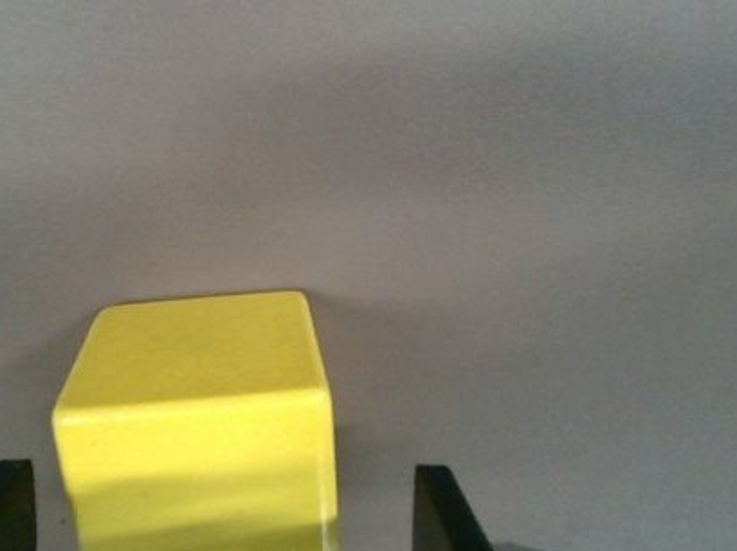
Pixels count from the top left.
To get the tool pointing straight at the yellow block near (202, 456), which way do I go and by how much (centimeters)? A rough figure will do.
Left by 0 cm; up by 2 cm.
